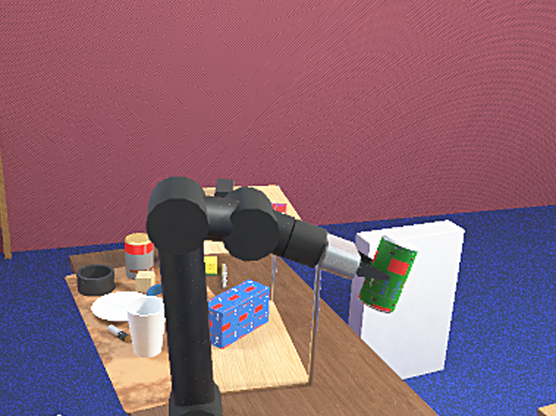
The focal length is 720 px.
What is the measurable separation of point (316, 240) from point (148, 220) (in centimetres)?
27.6

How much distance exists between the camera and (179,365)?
119.4 cm

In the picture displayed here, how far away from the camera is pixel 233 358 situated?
1.593 metres

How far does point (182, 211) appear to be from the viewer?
1076 millimetres

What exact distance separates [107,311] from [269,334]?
15.98 inches

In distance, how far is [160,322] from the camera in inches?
61.88

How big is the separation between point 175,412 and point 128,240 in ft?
2.504

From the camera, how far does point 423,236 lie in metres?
2.920

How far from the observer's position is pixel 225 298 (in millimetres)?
1654

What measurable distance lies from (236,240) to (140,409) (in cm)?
48.1

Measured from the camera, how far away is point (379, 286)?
1186mm

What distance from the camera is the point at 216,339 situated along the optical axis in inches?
64.00

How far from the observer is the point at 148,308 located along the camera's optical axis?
162.5 cm

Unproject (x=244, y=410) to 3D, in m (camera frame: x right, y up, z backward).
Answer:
(-0.068, -0.407, -1.429)

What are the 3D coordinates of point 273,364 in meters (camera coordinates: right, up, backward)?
(-0.010, -0.346, -1.576)

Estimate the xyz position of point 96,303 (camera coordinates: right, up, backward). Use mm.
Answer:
(-445, -237, -1769)

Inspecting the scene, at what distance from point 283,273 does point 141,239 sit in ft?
1.324
